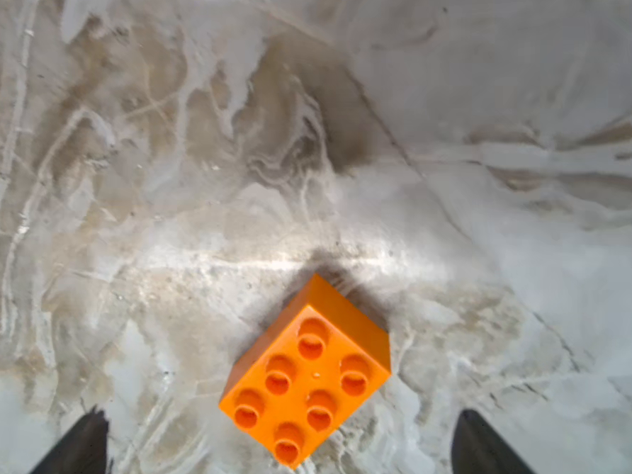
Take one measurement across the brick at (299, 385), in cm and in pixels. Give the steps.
True size ≈ 5.1 cm
Opposite edges: (253, 438), (362, 314)
Apparent size = √((362 - 253)² + (438 - 314)²) = 165 px
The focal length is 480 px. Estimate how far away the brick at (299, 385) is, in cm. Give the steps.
Depth = focal length × true size / apparent size = 480 × 5.1 / 165 = 14.8 cm
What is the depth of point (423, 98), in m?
0.14
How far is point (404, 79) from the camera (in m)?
0.14
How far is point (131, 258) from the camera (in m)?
0.17
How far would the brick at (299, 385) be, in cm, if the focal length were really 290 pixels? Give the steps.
Depth = focal length × true size / apparent size = 290 × 5.1 / 165 = 9.0 cm
